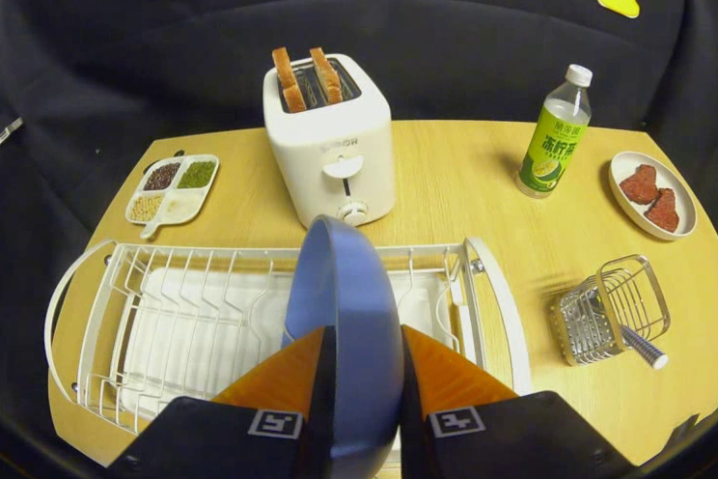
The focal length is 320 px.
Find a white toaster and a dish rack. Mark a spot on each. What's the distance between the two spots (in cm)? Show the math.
White toaster: at (330, 140), depth ≈ 26.1 cm
Dish rack: at (184, 328), depth ≈ 27.0 cm
Gap in the image plane ≈ 26.8 cm
Depth gap = 27.0 − 26.1 = 0.9 cm
Total distance = √(gap in the image plane² + depth gap²) = √(26.8² + 0.9²) = 26.8 cm
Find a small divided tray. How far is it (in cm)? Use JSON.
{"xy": [167, 206], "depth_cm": 38.0}
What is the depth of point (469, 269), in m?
0.255
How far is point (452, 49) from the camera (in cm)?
46.8
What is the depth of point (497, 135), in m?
0.512
